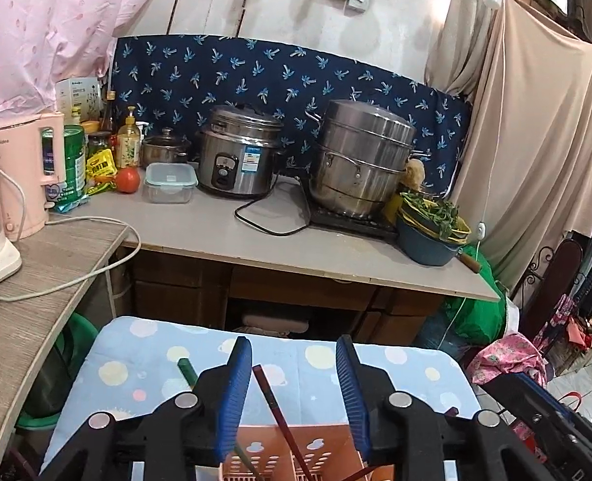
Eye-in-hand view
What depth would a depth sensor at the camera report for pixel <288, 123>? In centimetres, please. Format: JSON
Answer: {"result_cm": 106.8}
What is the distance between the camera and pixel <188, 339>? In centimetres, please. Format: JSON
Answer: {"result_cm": 44.3}
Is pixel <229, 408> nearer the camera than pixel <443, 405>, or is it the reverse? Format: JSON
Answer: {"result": "pixel <229, 408>"}
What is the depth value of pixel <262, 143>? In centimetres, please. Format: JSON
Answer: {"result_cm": 83.5}
